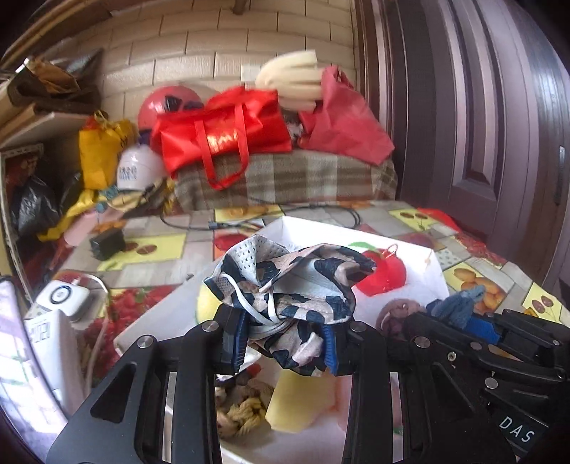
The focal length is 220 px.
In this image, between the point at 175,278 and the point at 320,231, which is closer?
the point at 175,278

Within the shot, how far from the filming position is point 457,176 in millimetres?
598

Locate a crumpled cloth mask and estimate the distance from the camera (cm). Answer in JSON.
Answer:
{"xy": [292, 282], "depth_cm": 9.2}

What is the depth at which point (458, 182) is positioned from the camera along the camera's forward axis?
1.961 ft

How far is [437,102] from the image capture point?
0.594m

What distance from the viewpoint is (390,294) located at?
18.4cm

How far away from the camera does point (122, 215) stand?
0.541 metres

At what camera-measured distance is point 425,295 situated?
0.577ft

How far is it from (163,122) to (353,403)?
0.682 meters

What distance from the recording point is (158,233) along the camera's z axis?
38.4cm

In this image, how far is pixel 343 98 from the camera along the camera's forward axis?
1.865ft

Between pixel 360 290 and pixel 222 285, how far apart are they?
167mm

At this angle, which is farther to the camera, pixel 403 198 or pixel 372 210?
pixel 403 198

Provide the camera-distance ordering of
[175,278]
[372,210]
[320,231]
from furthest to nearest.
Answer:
[372,210]
[320,231]
[175,278]

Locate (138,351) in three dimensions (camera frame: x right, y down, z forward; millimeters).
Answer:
(-52, 42, 58)

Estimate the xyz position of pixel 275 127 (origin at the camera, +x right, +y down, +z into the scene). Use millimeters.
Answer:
(-18, -304, 577)

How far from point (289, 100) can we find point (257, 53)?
363mm

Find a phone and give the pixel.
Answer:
(14, 357)

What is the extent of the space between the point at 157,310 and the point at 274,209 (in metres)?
0.390

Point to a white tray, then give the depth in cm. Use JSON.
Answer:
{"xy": [321, 232], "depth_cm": 32.1}
